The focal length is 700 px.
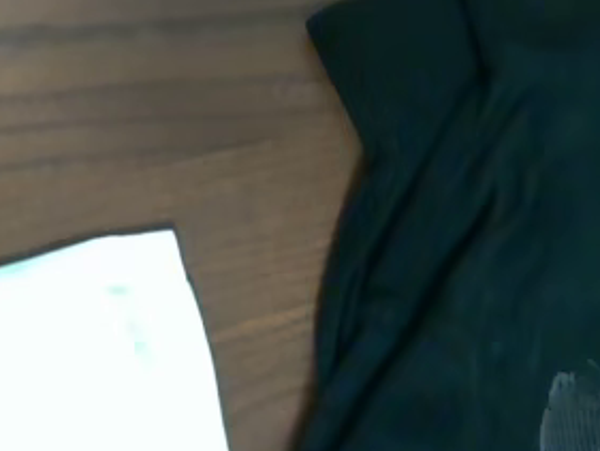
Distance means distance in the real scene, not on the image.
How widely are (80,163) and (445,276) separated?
0.502 ft

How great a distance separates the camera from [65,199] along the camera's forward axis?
0.865 feet

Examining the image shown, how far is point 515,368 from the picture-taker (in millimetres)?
295

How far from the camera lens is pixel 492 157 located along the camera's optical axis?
0.999ft

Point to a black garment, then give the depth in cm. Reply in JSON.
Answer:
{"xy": [545, 225], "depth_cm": 30.7}

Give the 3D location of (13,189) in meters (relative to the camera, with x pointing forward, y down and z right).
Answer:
(0.259, -0.014, -0.113)

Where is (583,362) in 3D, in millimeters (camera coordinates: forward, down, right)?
(303, 54, 113)

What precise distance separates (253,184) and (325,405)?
3.53 inches

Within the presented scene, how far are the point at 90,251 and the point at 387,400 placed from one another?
0.419ft

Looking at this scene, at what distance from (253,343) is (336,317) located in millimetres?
34

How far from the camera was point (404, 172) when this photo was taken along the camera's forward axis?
0.294 meters

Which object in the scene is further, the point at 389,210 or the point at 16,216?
the point at 389,210

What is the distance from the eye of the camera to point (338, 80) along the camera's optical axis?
0.296 meters

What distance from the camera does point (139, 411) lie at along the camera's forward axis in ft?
0.847

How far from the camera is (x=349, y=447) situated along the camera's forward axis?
0.271 meters

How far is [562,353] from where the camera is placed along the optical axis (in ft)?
0.990

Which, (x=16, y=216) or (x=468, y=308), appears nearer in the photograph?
(x=16, y=216)

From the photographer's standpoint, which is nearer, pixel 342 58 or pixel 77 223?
pixel 77 223
